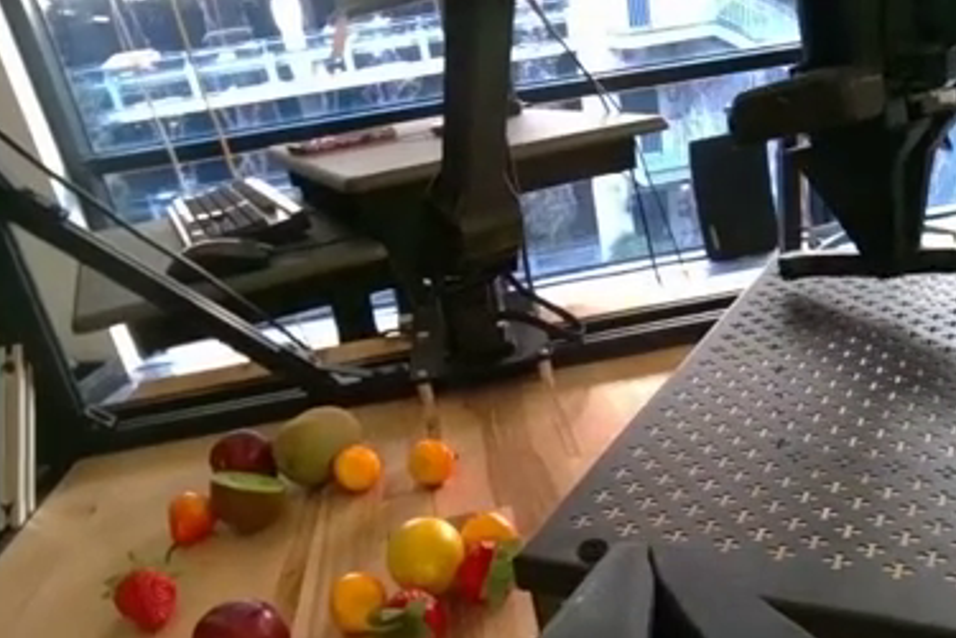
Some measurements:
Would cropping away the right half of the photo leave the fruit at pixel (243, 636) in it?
yes
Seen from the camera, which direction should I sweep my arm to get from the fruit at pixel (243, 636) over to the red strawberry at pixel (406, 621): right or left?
right
